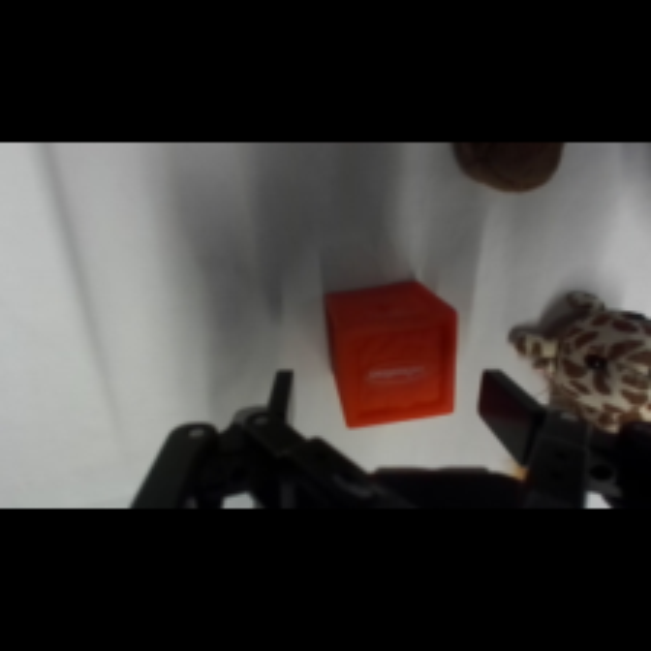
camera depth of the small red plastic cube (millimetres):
158
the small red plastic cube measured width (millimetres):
55
